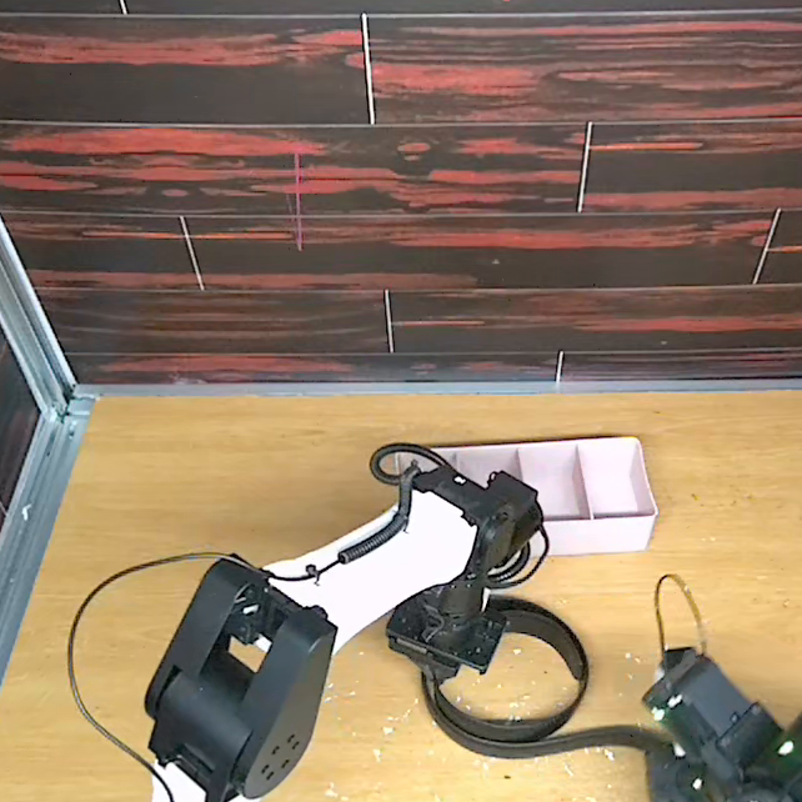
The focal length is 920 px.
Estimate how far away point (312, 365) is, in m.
1.230
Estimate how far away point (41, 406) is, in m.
1.247
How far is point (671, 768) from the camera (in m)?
0.785
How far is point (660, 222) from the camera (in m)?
1.034
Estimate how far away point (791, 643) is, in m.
0.979
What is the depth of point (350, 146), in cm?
96.7
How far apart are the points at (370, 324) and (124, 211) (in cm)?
31.4
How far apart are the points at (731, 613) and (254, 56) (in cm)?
76.4
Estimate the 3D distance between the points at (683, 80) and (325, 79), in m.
0.356
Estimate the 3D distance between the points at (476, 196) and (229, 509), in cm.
47.5
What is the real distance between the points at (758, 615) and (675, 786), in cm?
30.1
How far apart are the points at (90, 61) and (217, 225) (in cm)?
20.9
